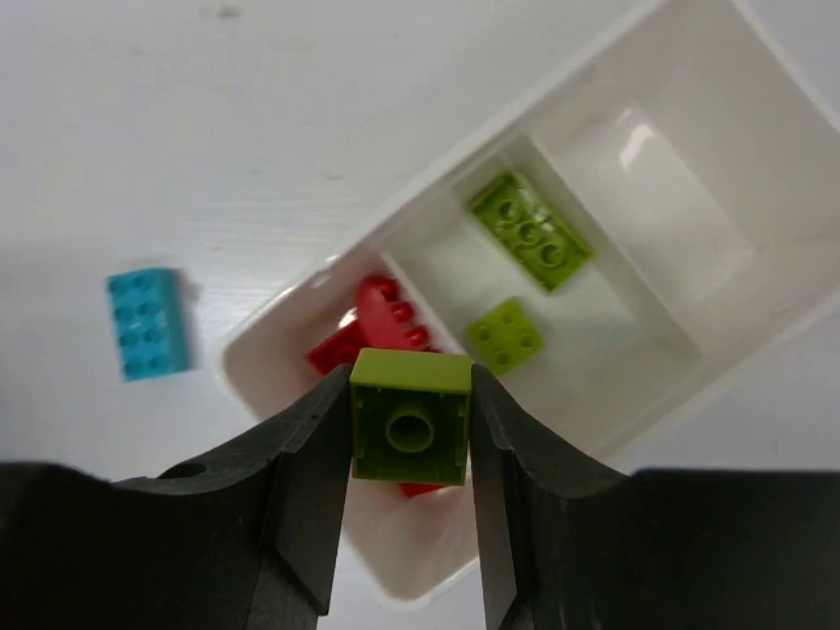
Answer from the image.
[request] If the square lime brick at (x=505, y=337) gets picked up only if it is not farther from the camera than the green brick at (x=410, y=397), does the square lime brick at (x=505, y=337) get picked up?
[reply] no
[request] If this photo were rotated 90 degrees counterclockwise, would the white tray at (x=692, y=143) end up nearer the bottom or top?
[reply] top
